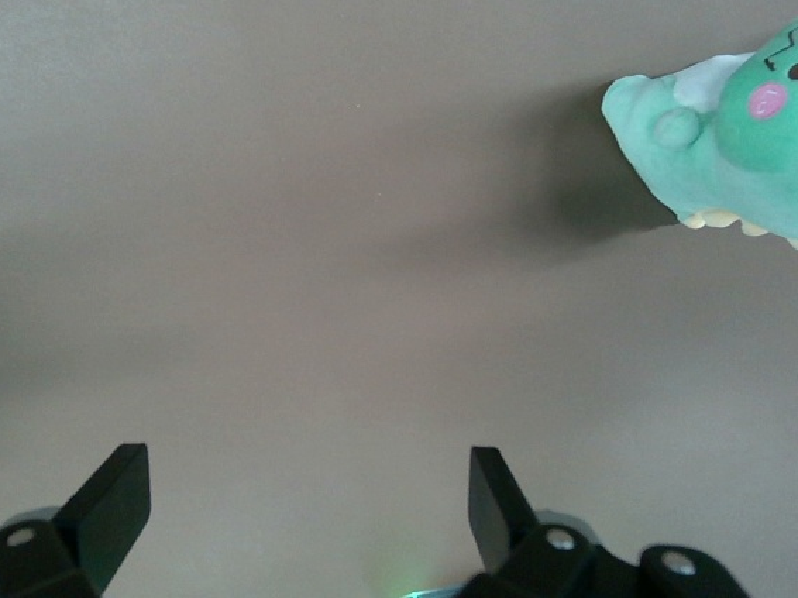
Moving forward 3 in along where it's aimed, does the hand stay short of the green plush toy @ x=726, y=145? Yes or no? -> Yes.
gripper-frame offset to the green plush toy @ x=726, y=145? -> Move the gripper 23 cm right, 11 cm up and 15 cm forward.
